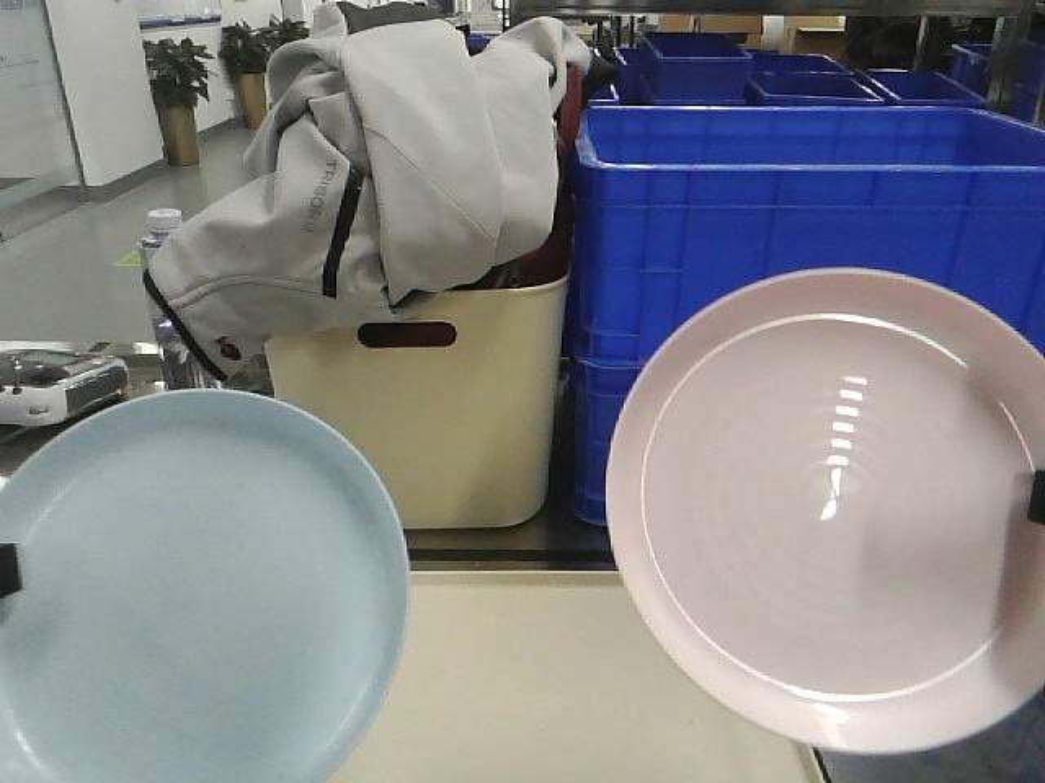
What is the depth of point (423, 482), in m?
0.688
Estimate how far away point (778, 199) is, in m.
0.593
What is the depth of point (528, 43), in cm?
67.4
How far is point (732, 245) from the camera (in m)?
0.611
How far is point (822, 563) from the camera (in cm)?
33.9
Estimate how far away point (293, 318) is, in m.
0.551
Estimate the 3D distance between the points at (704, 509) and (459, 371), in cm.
32.5
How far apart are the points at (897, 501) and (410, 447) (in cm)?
41.9
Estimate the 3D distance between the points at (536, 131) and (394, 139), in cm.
11.9
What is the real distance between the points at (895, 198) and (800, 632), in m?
0.389
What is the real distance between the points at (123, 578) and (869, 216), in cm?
54.4
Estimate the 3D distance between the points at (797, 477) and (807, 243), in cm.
31.9
